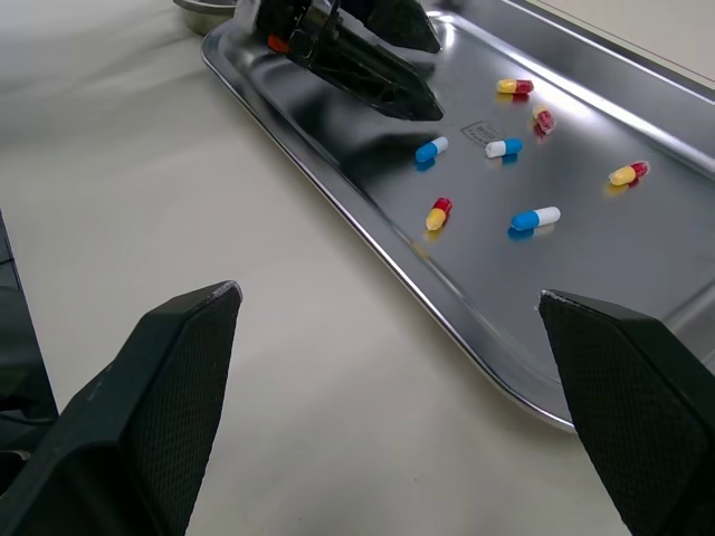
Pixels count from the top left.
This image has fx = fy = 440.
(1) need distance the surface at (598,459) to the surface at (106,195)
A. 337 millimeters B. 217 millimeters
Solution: B. 217 millimeters
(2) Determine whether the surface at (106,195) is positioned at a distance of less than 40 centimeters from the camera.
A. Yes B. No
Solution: A. Yes
